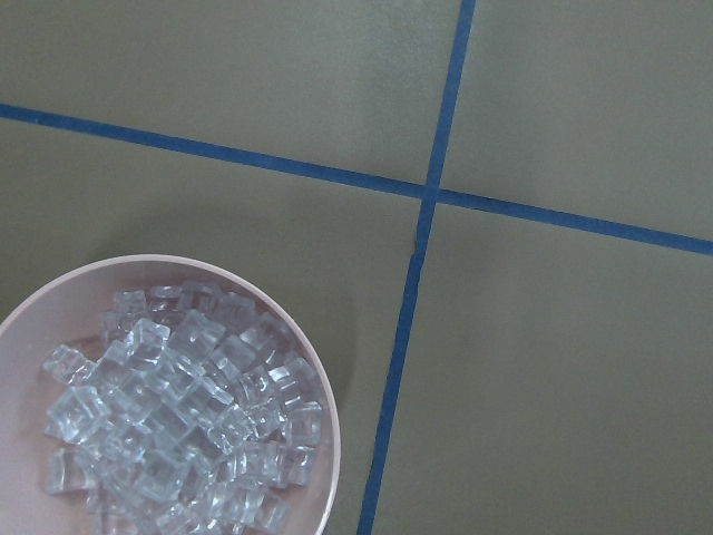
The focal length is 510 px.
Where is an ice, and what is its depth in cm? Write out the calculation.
Location: (70, 368)
Endpoints: (52, 353), (85, 379)
Span in the image = √((85 − 52)² + (379 − 353)²) = 42 px
Physical span ≈ 2.7 cm
Distance = focal length × physical span / span in the image = 510 × 2.7 / 42 = 32.8 cm
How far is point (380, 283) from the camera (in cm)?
36.4
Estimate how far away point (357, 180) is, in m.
0.37
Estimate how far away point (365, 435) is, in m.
0.36
